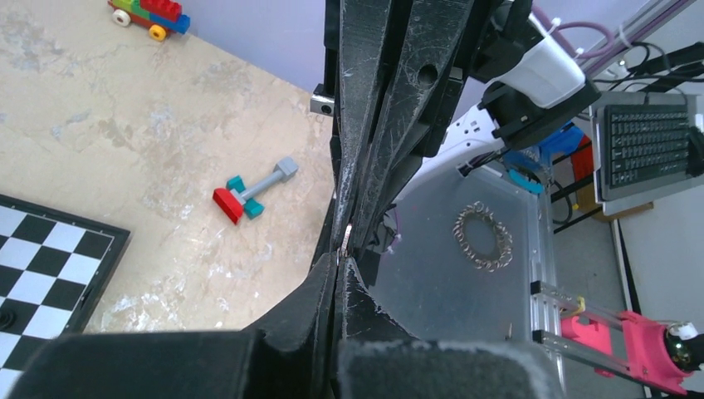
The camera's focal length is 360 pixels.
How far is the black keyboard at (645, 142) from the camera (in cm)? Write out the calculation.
True size: about 12.7 cm
Opposite edges: (645, 105), (645, 179)
Size in the image = 179 - 105 = 74 px
Distance from the camera = focal length * true size / size in the image = 360 * 12.7 / 74 = 61.8 cm
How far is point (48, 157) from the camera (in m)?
0.535
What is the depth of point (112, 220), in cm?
53.5
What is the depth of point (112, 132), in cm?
59.0
